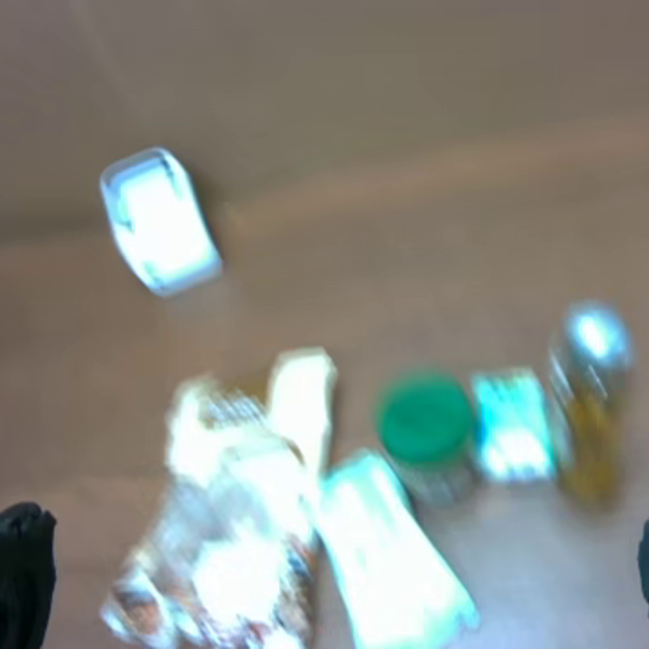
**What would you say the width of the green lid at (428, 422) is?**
6.2 cm

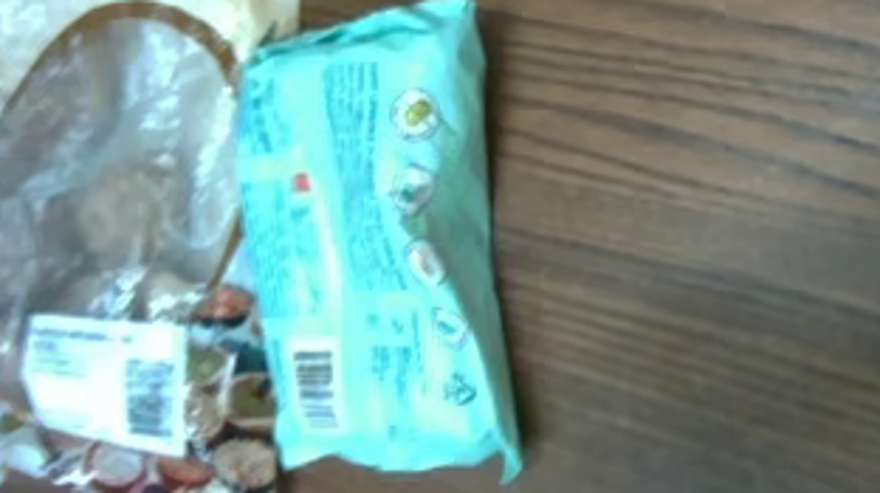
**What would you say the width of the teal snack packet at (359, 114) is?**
6.9 cm

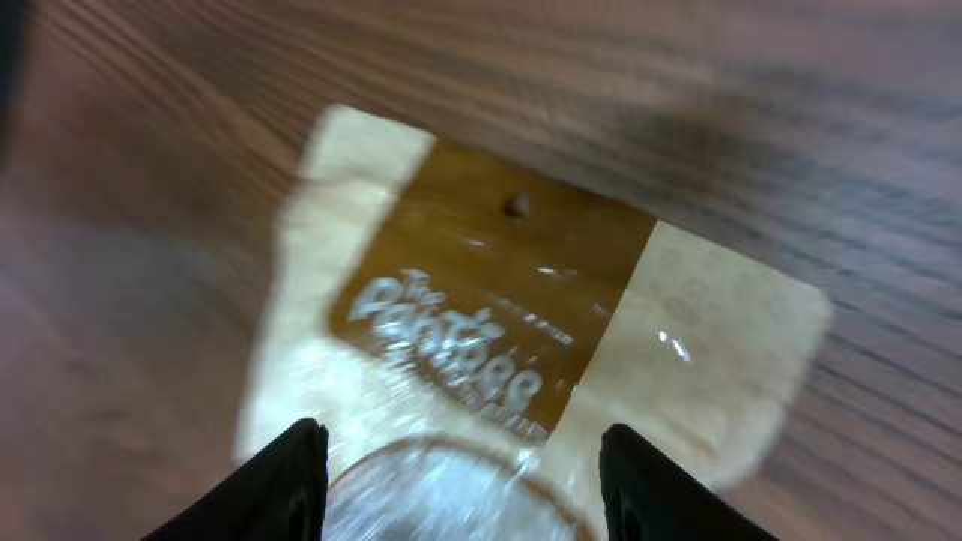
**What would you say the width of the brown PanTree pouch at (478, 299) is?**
6.7 cm

